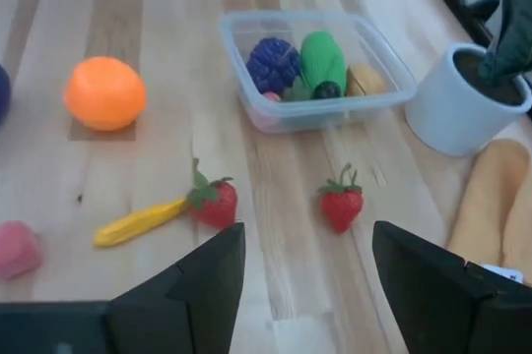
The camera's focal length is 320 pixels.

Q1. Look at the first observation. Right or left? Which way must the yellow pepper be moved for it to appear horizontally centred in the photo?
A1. right

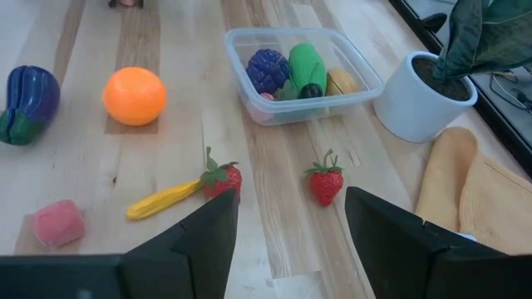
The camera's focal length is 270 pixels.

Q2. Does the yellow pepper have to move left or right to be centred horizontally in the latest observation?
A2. right

